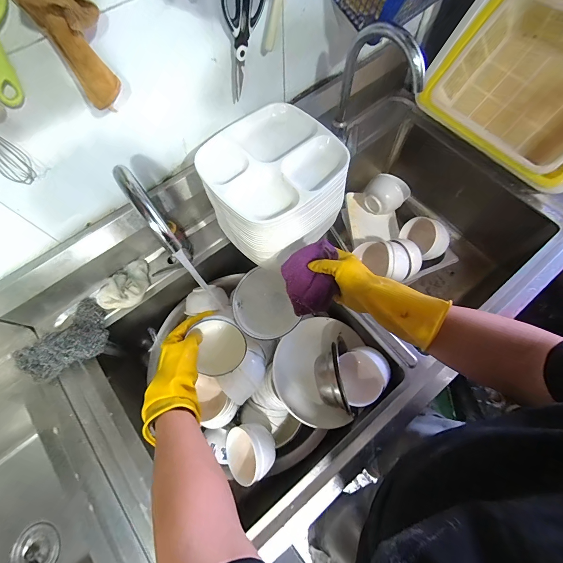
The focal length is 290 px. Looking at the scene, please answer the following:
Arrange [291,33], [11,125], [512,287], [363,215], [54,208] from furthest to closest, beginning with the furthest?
[363,215] → [512,287] → [291,33] → [54,208] → [11,125]

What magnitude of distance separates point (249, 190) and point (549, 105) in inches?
29.07

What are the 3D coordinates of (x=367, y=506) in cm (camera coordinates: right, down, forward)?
(17.4, 45.6, 59.0)

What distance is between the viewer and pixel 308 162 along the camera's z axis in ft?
1.812

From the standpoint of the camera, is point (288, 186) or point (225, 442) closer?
point (288, 186)

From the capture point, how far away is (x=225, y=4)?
0.470 metres

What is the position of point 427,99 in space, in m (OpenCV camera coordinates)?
(0.374, -0.465, 0.745)

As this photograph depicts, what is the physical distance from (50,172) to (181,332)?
347 mm

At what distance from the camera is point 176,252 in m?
0.436

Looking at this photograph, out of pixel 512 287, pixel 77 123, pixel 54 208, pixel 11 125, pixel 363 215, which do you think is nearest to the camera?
pixel 11 125

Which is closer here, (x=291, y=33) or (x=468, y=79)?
(x=291, y=33)

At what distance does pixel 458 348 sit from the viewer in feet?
1.337

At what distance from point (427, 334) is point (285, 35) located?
2.088 feet

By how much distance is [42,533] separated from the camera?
28.00 inches

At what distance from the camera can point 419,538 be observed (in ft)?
0.753

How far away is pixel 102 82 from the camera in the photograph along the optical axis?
0.392 meters

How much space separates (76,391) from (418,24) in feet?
4.100

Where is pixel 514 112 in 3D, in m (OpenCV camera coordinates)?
(0.576, -0.417, 0.719)

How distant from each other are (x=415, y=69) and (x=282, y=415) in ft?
2.485

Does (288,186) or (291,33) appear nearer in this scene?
(288,186)

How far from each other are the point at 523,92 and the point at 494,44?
5.12 inches

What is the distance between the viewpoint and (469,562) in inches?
7.62

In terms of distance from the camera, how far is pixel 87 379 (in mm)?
613
